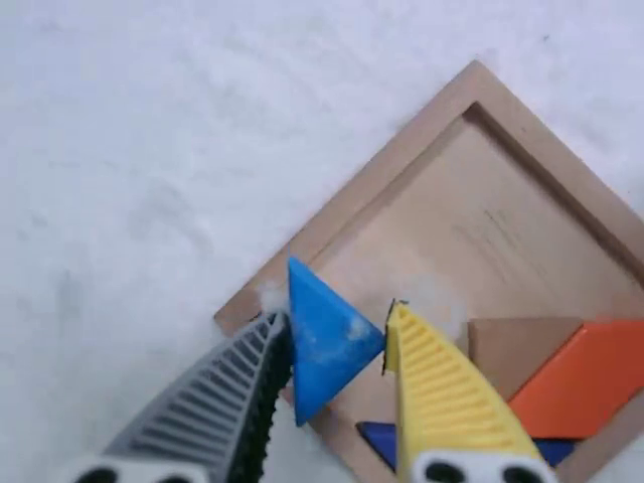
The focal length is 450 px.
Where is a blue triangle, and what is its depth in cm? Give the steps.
Position in the image: (336, 341)
Opposite edges: (294, 341), (384, 337)
Size in pixels = √((384 - 294)² + (341 - 337)²) = 90 px
True size ≈ 2.4 cm
Distance = focal length · true size / size in pixels = 450 · 2.4 / 90 = 12.0 cm
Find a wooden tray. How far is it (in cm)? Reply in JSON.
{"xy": [475, 203], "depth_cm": 14.9}
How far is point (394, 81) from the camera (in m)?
0.152
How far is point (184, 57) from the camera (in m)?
0.158
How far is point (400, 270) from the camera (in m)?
0.152
